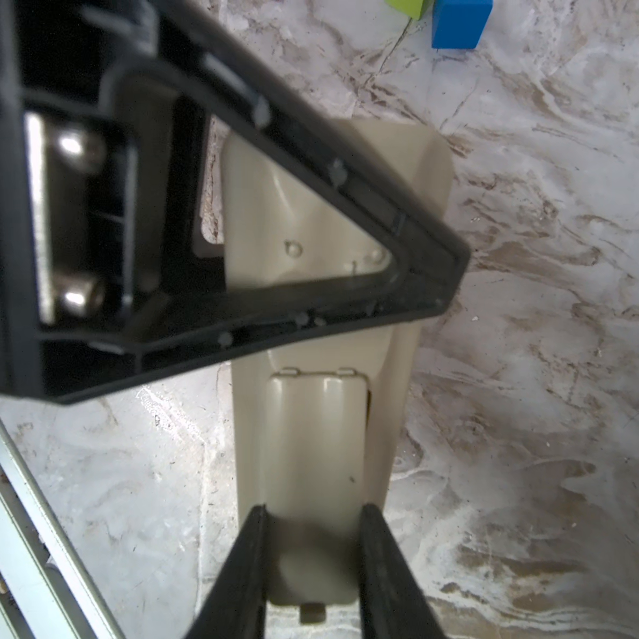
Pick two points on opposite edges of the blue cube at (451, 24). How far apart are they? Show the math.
Actual span ≈ 3.2 cm
Edges: (432, 24), (485, 24)
Span in pixels = 485 − 432 = 53 px
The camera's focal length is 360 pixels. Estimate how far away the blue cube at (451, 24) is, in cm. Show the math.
Distance = focal length × actual span / span in pixels = 360 × 3.2 / 53 = 21.7 cm
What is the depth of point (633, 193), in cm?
22.3
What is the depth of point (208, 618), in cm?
6.0
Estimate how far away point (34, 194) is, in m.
0.046
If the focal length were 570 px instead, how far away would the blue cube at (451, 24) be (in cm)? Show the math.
Distance = focal length × actual span / span in pixels = 570 × 3.2 / 53 = 34.4 cm
